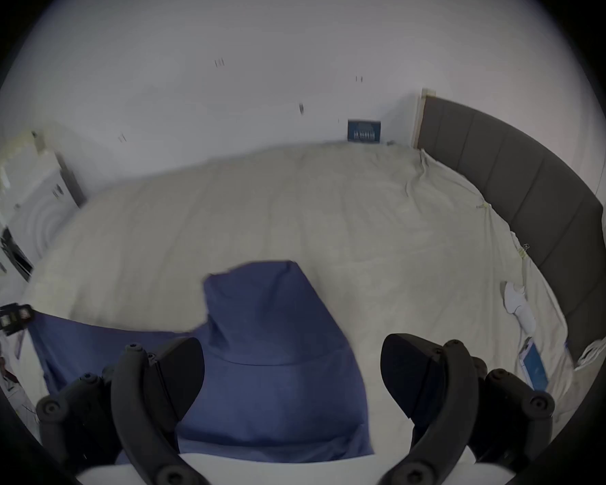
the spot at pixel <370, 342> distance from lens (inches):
9.6
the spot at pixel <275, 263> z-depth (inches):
12.8
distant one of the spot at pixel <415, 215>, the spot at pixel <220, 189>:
spot at pixel <220, 189>
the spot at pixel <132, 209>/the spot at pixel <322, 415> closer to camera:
spot at pixel <322, 415>
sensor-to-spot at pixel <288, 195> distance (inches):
19.6
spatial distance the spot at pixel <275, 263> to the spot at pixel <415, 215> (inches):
13.9
